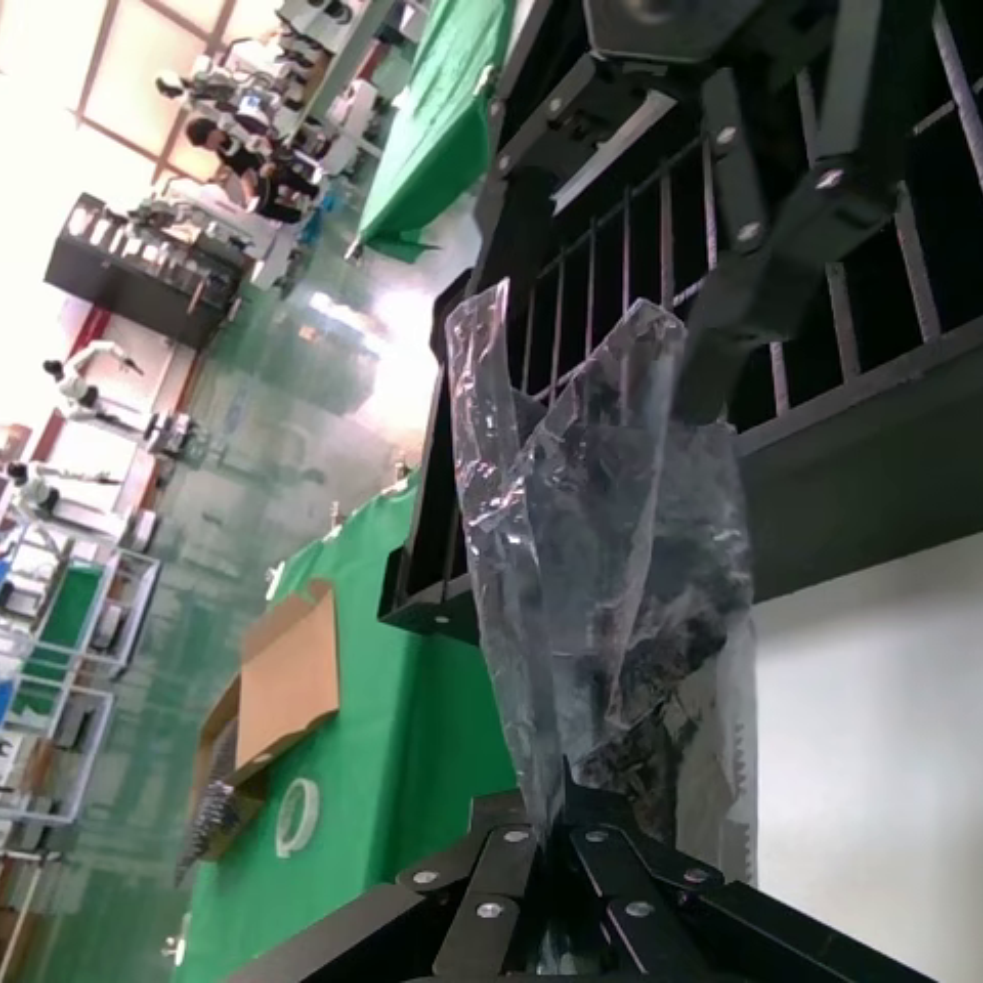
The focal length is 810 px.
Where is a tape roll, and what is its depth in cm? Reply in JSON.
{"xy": [295, 830], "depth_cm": 101.0}
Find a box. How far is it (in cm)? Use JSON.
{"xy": [281, 695], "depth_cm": 114.0}
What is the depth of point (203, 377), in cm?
817.9
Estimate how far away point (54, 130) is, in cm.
731.0
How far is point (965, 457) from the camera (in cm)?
37.0
